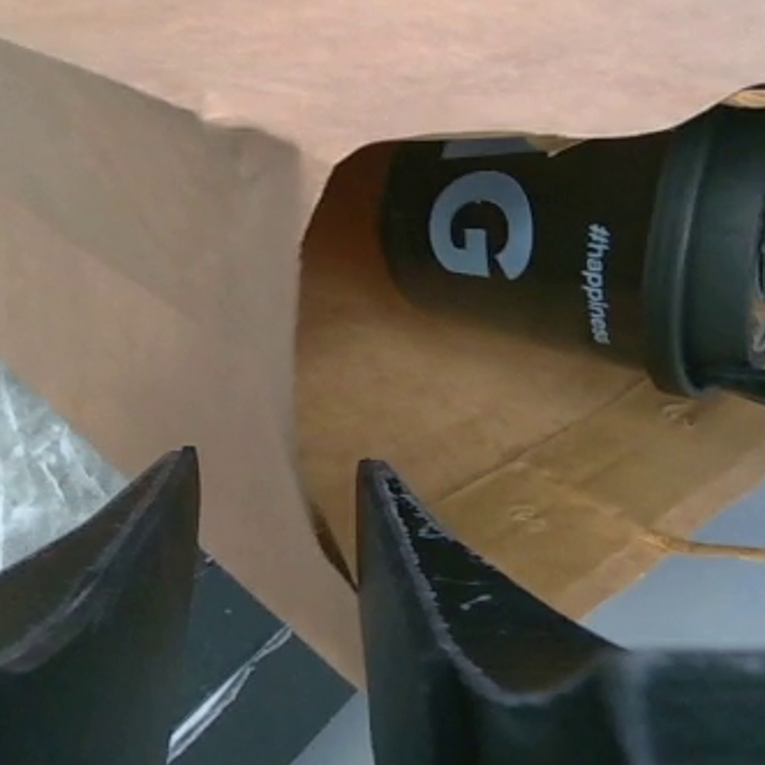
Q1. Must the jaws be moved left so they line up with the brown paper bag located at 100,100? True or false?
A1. True

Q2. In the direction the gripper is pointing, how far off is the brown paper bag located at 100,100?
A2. It's 4.7 centimetres.

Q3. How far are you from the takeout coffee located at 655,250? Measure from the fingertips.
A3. The fingertips are 11.0 centimetres from the takeout coffee located at 655,250.

